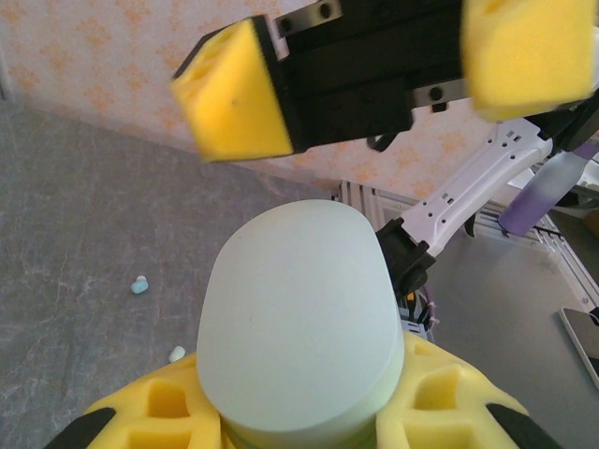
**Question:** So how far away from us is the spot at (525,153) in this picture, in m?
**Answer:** ~0.426 metres

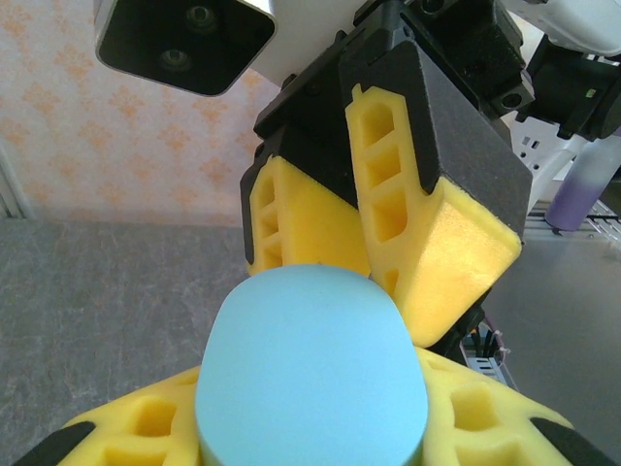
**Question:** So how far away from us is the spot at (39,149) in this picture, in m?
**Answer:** ~0.701 metres

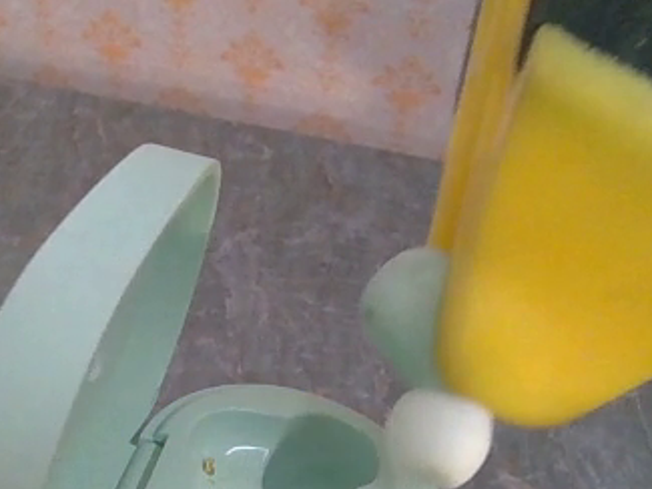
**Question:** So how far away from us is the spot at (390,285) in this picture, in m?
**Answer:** ~0.090 metres

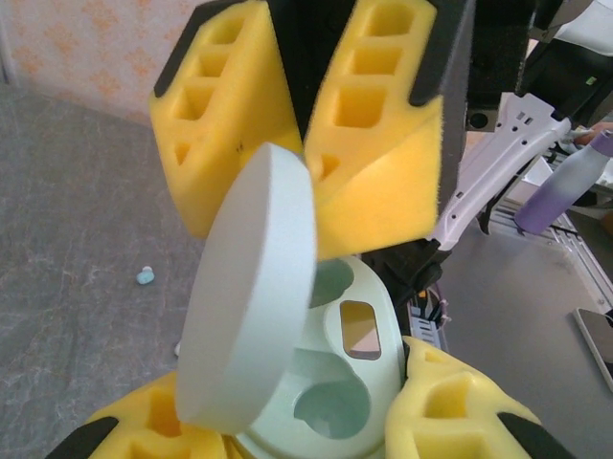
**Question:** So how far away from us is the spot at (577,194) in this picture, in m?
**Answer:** ~0.763 metres

